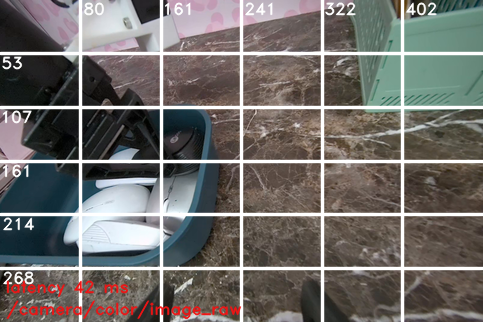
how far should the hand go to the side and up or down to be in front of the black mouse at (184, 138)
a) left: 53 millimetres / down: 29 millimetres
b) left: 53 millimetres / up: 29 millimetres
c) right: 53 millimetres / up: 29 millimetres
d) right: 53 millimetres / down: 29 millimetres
b
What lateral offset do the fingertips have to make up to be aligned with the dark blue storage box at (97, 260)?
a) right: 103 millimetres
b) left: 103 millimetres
b
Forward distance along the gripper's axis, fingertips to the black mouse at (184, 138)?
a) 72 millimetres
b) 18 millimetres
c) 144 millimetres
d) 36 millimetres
c
